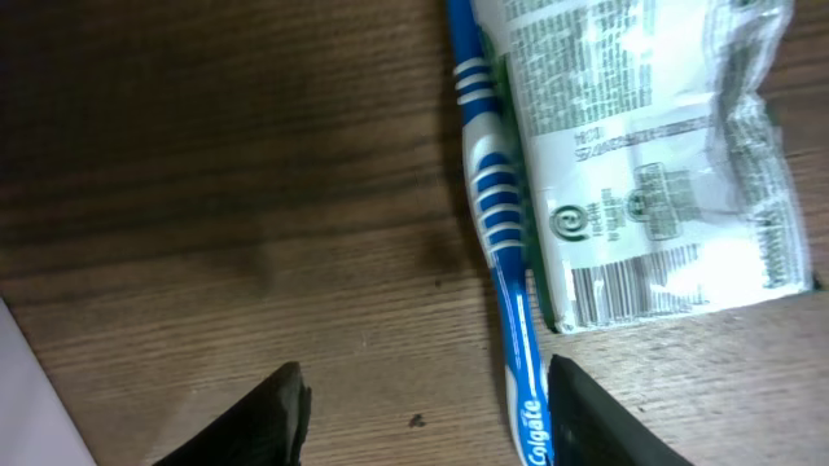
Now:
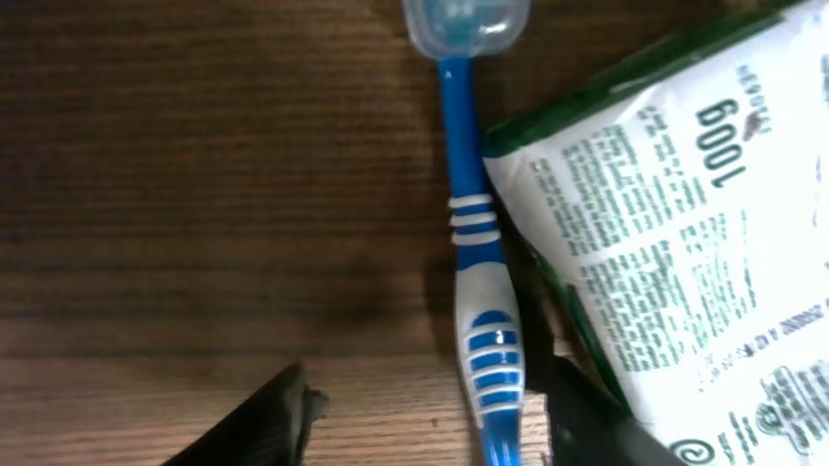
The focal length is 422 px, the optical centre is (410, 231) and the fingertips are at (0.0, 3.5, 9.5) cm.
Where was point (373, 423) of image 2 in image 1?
[387, 290]
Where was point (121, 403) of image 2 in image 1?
[187, 294]
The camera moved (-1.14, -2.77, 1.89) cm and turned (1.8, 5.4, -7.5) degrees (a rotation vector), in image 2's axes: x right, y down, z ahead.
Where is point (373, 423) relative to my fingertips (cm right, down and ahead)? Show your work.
In image 1: (387, 290)
Lens distortion: small
With the camera's turn undone = (387, 290) rotated by (-1.8, -5.4, 7.5) degrees = (338, 298)
Disparity in y = 298 - 423 = -125 px
Pixels from centre = 298 - 231 = 67 px
Depth = (focal length · move down - pixels from centre · move ahead) / disparity = (422 · (-2.77) - 67 · 1.89) / (-125) = (-1168.94 - 126.63) / (-125) = -1295.57 / (-125) = 10.4 cm
Right of the camera = (x - centre x) · depth / focal length = (373 - 410) · 10.4 / 422 = -0.9 cm
Down from the camera = (y - centre y) · depth / focal length = (423 - 231) · 10.4 / 422 = 4.7 cm
Offset = (right, down, depth) - fingertips = (-0.9, 4.7, 10.4) - (0.0, 3.5, 9.5) = (-0.9, 1.2, 0.9) cm
Would the fingertips close on that exact spot? maybe
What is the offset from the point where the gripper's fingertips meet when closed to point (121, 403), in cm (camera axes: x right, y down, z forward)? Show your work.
In image 1: (187, 294)
Lens distortion: small
With the camera's turn undone = (187, 294) rotated by (-1.8, -5.4, 7.5) degrees = (124, 277)
Disparity in y = 277 - 403 = -126 px
Pixels from centre = 277 - 231 = 46 px
Depth = (focal length · move down - pixels from centre · move ahead) / disparity = (422 · (-2.77) - 46 · 1.89) / (-126) = (-1168.94 - 86.94) / (-126) = -1255.88 / (-126) = 10.0 cm
Right of the camera ≈ -7.0 cm
Down from the camera ≈ 4.1 cm
Offset = (right, down, depth) - fingertips = (-7.0, 4.1, 10.0) - (0.0, 3.5, 9.5) = (-7.0, 0.6, 0.5) cm
Would the fingertips close on that exact spot? no
